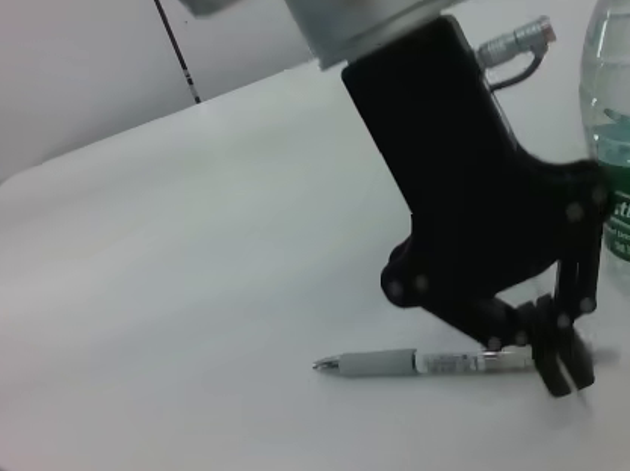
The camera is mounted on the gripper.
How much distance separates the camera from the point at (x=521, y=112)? Roughly 26.0 in from the viewpoint.
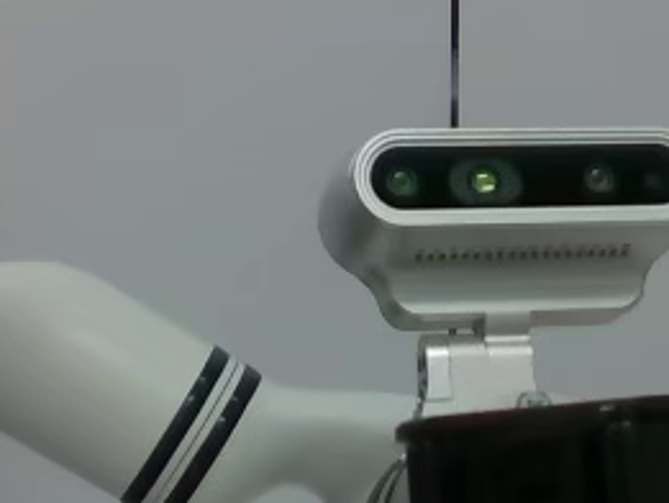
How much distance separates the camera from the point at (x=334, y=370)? Roughly 33.3 in from the viewpoint.
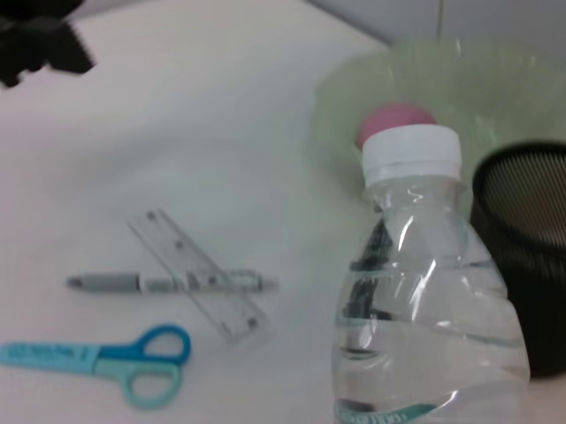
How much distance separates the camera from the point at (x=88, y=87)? Roughly 23.8 in from the viewpoint.
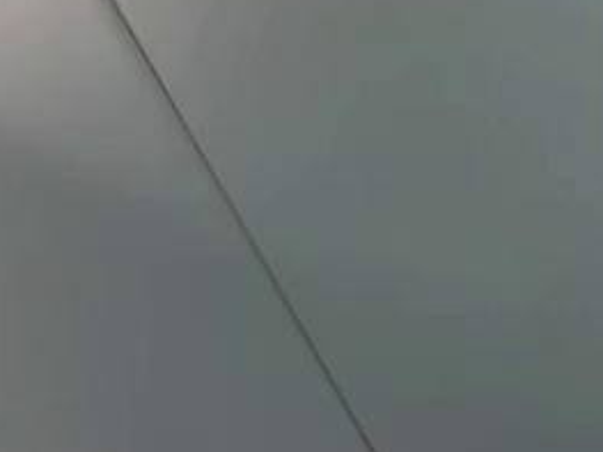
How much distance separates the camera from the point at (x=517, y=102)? Roughly 23.7 in from the viewpoint.
